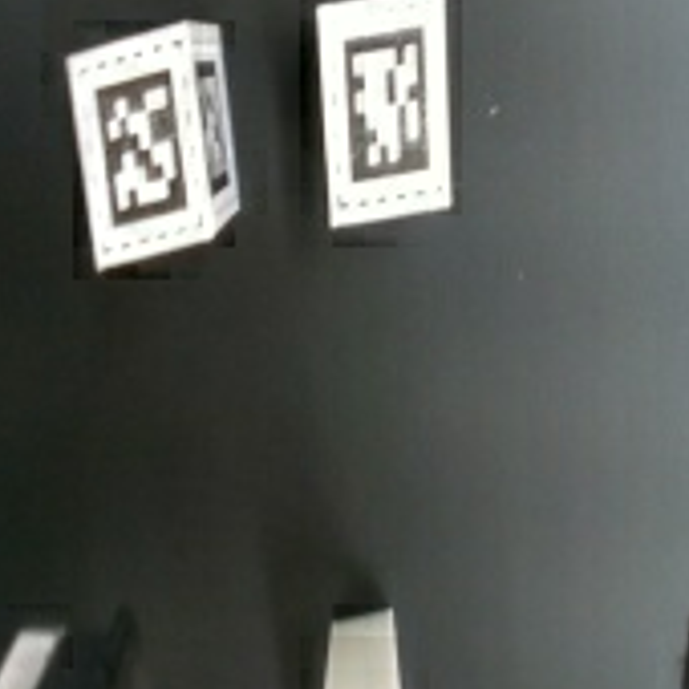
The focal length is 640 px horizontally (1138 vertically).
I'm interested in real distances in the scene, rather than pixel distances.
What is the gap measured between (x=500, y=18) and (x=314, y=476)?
0.097 metres

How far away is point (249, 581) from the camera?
212 millimetres

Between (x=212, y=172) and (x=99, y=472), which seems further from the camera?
(x=99, y=472)

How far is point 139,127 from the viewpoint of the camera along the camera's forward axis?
16.5cm

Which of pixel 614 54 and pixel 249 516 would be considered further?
pixel 249 516

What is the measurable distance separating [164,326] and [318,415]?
5.1 cm

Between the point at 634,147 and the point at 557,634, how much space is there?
90mm

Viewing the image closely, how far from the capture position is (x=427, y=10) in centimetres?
15.7

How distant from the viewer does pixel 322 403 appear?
0.203 m

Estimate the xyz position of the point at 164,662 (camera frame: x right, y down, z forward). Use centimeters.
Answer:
(-6.0, 6.0, 21.8)

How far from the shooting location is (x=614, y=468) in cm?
19.9

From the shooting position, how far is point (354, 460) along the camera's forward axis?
0.204 m

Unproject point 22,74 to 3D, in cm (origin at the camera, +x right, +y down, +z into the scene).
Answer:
(-9.6, -4.5, 19.6)

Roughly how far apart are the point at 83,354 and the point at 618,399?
0.550ft

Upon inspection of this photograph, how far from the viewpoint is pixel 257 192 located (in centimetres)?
19.6

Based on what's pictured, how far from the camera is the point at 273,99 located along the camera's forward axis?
192 mm

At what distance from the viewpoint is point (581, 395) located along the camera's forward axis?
196 mm

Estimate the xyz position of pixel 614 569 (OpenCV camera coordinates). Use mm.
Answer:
(86, 41, 203)

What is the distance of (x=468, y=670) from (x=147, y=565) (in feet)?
0.351

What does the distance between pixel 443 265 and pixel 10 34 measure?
0.443ft
